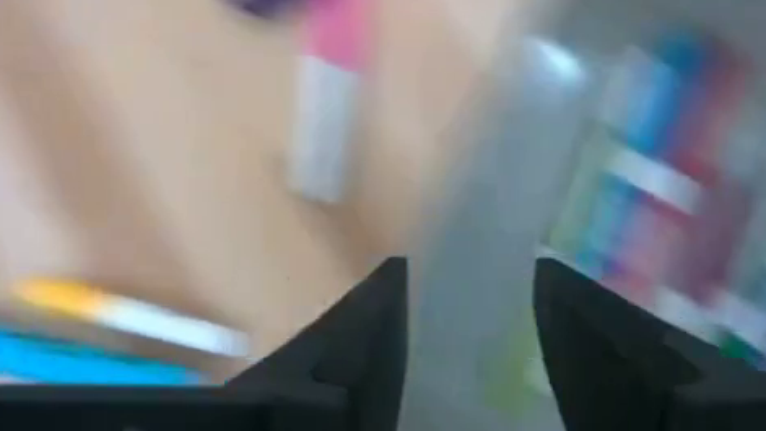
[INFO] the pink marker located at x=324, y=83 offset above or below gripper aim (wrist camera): up by 0.020 meters
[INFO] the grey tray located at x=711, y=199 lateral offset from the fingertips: right by 0.095 meters
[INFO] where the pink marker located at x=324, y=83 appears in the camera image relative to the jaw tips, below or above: above
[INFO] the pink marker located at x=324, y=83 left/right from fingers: left by 0.049 meters
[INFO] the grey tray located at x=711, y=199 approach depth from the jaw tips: 0.081 meters
